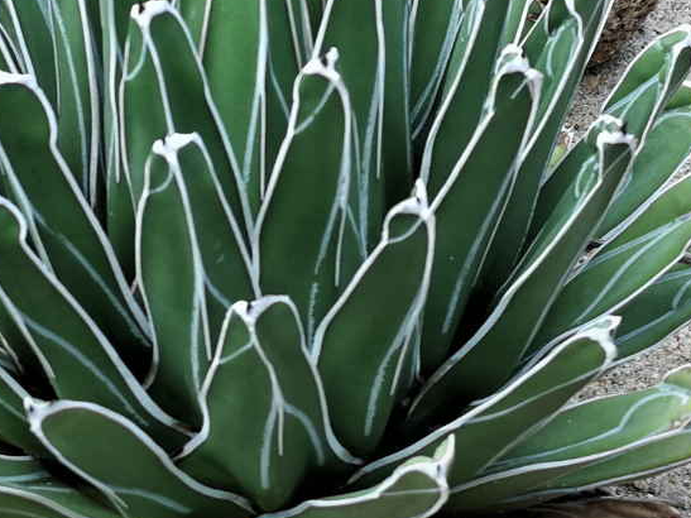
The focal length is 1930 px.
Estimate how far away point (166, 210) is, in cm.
72.5
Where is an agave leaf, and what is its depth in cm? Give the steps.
Pixel: (475, 201)
Edge pixels: (423, 368), (522, 56)
Size in pixels = √((522 − 423)² + (368 − 56)²) = 327 px
True size ≈ 13.0 cm
Distance = focal length × true size ÷ size in pixels = 1930 × 13.0 ÷ 327 = 76.7 cm
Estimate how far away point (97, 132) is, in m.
0.843
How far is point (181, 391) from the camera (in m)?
0.789
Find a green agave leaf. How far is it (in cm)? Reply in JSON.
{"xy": [70, 10], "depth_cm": 85.2}
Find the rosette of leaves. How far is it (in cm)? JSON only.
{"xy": [244, 296], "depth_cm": 76.4}
